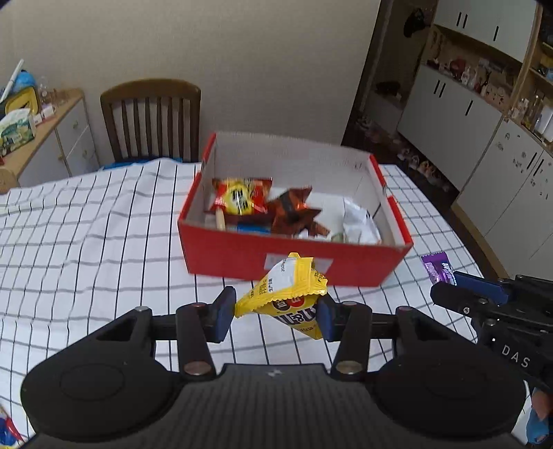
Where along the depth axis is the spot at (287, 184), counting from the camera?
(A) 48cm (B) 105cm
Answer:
(A) 48cm
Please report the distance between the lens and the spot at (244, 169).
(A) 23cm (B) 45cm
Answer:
(B) 45cm
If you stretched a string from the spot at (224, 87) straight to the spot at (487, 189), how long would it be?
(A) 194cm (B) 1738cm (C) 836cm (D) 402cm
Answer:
(A) 194cm
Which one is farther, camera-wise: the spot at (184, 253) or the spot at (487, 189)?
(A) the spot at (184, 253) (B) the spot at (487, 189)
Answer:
(B) the spot at (487, 189)
